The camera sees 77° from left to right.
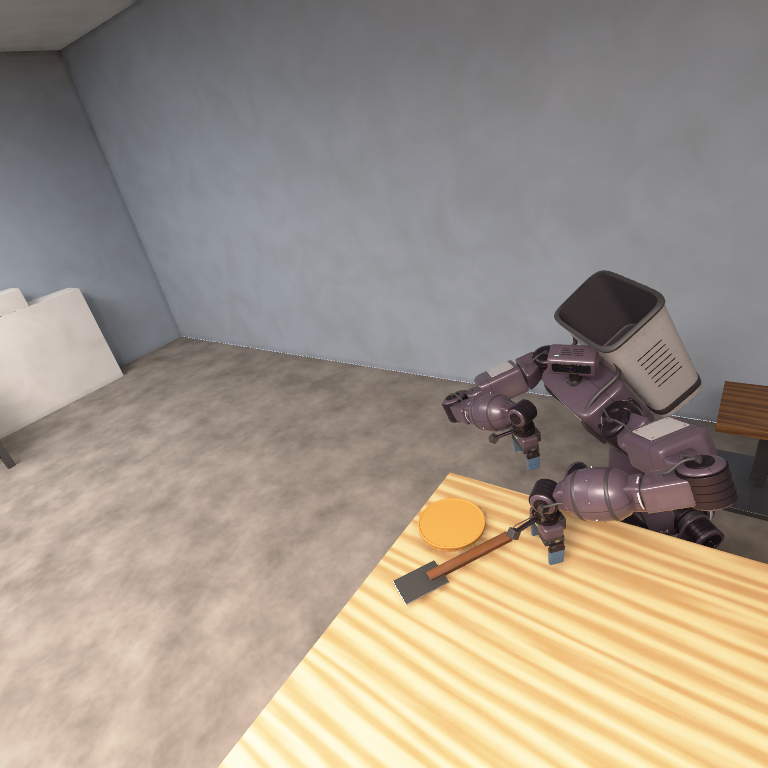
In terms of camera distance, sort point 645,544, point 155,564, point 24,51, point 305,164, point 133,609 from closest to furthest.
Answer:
point 645,544 < point 133,609 < point 155,564 < point 305,164 < point 24,51

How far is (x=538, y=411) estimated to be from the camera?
336.5 centimetres

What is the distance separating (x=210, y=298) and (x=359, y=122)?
2.96 meters

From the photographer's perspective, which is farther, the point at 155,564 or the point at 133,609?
the point at 155,564

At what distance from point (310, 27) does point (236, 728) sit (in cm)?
393.8

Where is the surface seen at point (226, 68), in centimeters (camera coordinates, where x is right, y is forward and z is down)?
(-122.9, 373.8, -246.2)

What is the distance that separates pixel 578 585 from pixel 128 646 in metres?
2.20

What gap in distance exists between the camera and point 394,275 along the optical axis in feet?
12.43

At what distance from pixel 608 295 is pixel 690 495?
0.82 metres

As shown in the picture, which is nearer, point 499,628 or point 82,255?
point 499,628

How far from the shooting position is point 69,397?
506.2 centimetres

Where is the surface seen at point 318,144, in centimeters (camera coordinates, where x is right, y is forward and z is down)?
(-49.1, 359.3, -179.6)

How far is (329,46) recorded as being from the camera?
10.371ft

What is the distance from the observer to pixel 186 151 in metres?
4.48

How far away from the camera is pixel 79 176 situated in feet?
16.81

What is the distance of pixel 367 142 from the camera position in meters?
3.35

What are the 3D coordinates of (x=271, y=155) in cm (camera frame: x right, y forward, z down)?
(-91.8, 391.0, -186.5)

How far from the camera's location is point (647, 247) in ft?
8.75

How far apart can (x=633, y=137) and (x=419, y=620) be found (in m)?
2.54

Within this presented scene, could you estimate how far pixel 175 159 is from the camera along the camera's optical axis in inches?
182.38

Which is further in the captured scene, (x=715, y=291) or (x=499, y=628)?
(x=715, y=291)

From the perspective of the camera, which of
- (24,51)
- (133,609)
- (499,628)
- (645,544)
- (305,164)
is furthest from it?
(24,51)

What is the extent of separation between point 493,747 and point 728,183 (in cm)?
263.1
